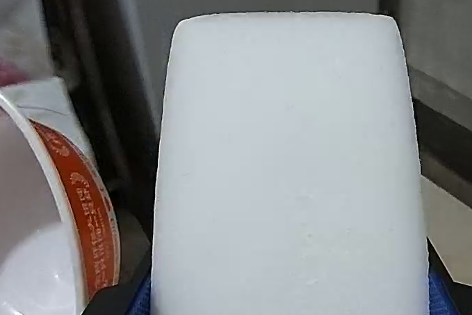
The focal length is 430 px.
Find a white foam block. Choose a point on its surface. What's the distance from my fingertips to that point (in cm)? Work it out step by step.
Where the fingertips would meet: at (291, 257), depth ≈ 12.9 cm
White foam block: at (290, 238), depth ≈ 9.9 cm
Forward = object depth - fingertip depth = 9.9 - 12.9 = -3.0 cm
Right of the fingertips ≈ -0.1 cm
Down from the fingertips ≈ -1.3 cm
Distance = √(forward² + right² + down²) = √((-3.0)² + (-0.1)² + (-1.3)²) = 3.3 cm
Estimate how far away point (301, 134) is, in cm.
10.8
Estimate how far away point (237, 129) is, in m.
0.109
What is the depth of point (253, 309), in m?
0.093
